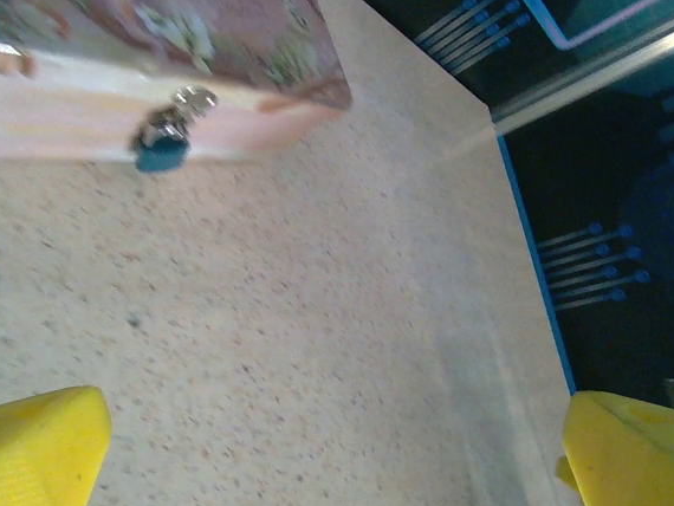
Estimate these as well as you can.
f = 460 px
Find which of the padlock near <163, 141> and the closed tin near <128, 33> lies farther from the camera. padlock
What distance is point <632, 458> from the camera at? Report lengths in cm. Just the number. 7.5
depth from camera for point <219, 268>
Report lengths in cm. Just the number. 28.2
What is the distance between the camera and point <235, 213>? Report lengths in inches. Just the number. 12.1
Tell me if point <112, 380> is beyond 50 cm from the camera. no
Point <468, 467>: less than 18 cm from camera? no
